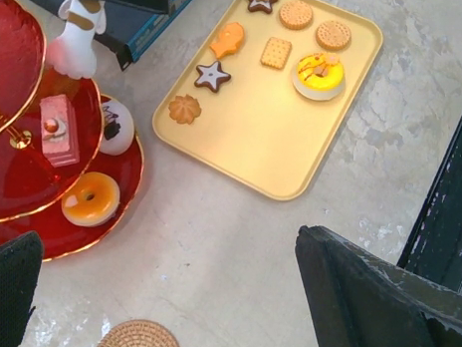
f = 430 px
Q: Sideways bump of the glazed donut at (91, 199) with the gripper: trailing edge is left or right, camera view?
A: Right.
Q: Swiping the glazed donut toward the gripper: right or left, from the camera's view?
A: Right.
